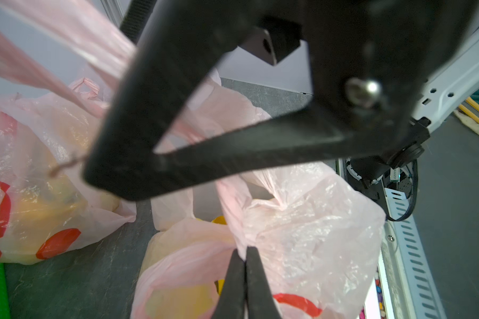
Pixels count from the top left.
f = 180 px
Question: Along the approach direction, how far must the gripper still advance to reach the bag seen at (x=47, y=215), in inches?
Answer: 4.6 inches

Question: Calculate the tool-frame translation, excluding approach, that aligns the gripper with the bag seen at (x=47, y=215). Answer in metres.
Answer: Left: 0.254 metres, down: 0.082 metres

